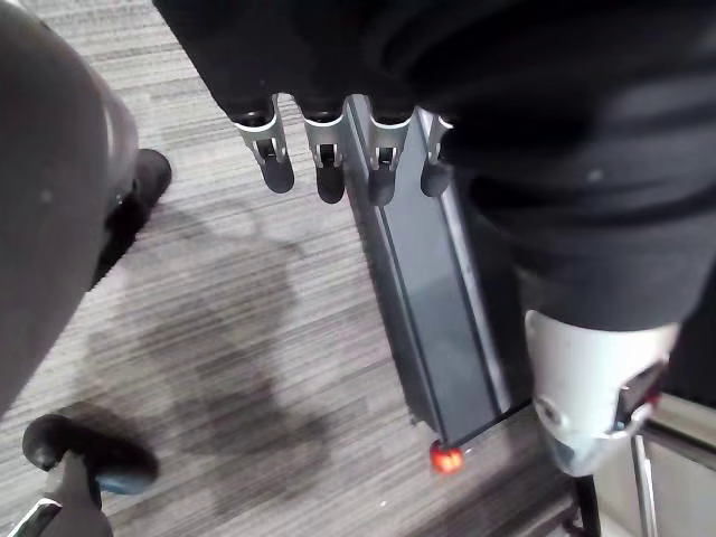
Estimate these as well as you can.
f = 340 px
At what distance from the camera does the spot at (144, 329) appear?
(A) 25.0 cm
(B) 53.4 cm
(B) 53.4 cm

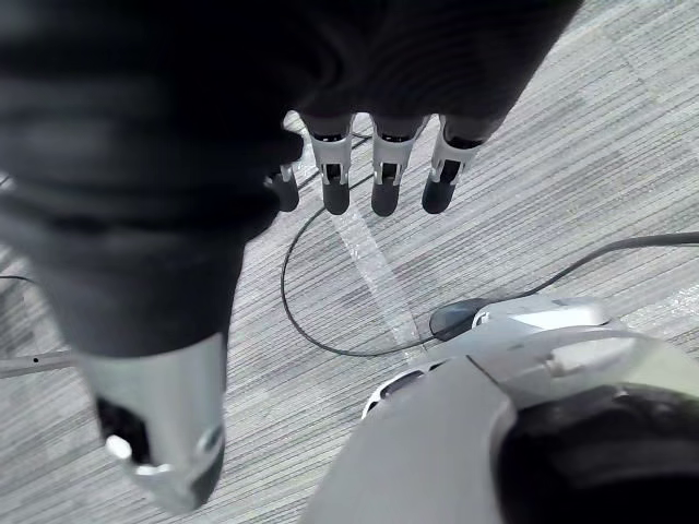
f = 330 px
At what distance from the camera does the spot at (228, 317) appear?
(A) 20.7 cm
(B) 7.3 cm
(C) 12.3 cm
(B) 7.3 cm

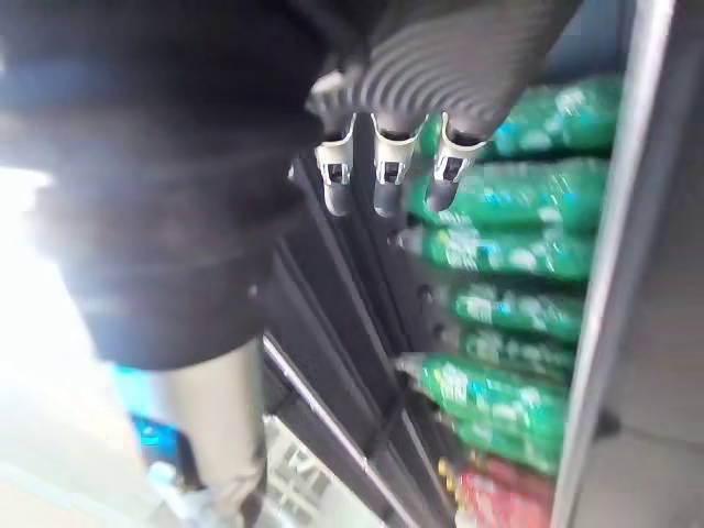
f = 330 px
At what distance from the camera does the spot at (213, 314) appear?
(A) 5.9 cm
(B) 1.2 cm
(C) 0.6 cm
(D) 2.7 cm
(A) 5.9 cm

